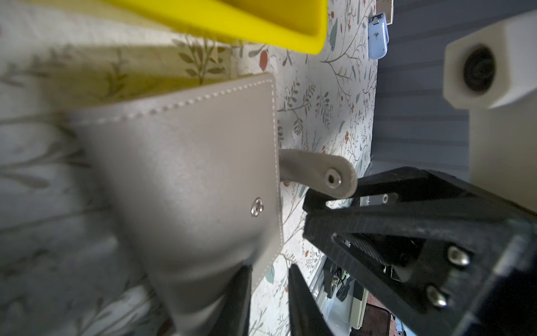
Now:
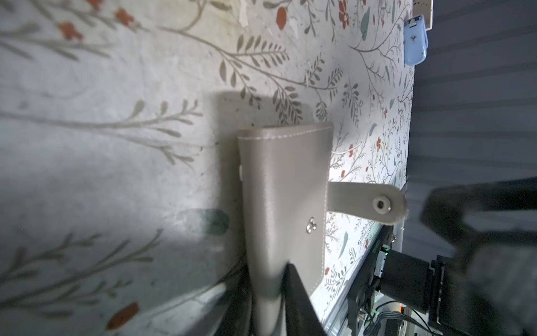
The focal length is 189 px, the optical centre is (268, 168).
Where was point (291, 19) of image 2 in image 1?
[271, 58]
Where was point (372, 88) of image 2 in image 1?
[340, 91]
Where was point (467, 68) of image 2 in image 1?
[421, 58]
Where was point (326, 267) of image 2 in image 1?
[306, 250]
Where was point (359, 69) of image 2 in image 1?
[329, 78]
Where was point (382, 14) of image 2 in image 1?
[348, 19]
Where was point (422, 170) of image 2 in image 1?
[384, 150]
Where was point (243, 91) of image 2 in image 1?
hidden
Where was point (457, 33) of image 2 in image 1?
[414, 25]
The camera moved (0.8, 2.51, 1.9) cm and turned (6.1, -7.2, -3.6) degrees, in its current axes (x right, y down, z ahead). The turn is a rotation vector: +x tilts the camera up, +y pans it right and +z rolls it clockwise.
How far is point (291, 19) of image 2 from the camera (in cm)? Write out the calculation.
Match in image 1: (271, 58)
Lens distortion: small, but non-square pixels can throw off triangulation
Estimated depth ≈ 10.1 cm
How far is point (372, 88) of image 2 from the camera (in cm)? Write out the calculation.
Match in image 1: (340, 91)
Lens distortion: small
Corrected for the turn = (340, 91) rotated by (-6.1, 7.2, 3.6) degrees = (370, 115)
Disparity in y = 115 − 88 = 27 px
Pixels from centre = 115 − 168 = -53 px
Depth = (focal length × move down − pixels from centre × move ahead) / disparity = (189 × 2.51 − (-53) × 1.9) / 27 = (474.39 − (-100.7)) / 27 = 575.09 / 27 = 21.3 cm
